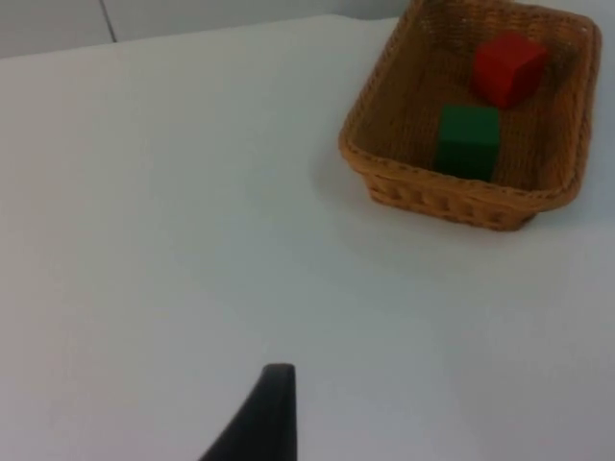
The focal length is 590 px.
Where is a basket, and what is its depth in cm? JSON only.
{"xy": [452, 197], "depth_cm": 47.0}
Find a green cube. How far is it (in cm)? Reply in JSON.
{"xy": [468, 141], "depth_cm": 48.9}
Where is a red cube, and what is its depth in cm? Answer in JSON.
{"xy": [508, 67], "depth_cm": 56.0}
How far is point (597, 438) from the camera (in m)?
0.395
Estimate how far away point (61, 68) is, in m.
0.680
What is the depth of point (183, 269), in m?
0.492
